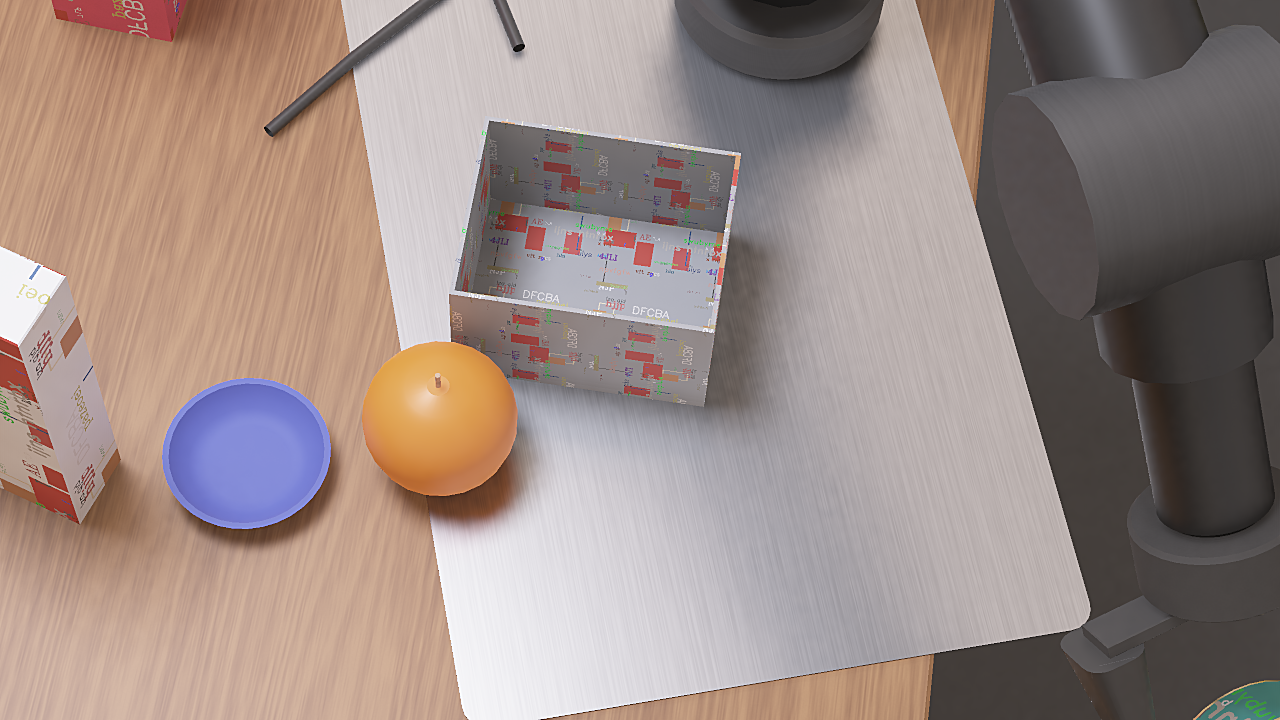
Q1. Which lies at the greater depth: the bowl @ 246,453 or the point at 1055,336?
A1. The point at 1055,336.

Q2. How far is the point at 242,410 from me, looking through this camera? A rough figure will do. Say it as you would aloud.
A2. Four feet.

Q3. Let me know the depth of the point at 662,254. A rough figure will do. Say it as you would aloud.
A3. Four feet.

